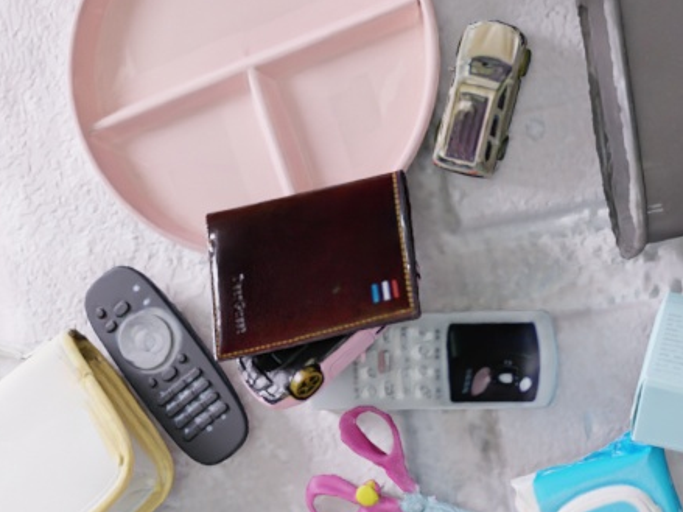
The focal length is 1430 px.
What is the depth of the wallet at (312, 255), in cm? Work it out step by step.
Edge pixels: (211, 291), (414, 245)
Real size ≈ 11.7 cm
Size in pixels = sqrt((414 - 211)^2 + (291 - 245)^2) = 208 px
Depth = focal length * real size / size in pixels = 1430 * 11.7 / 208 = 80.4 cm
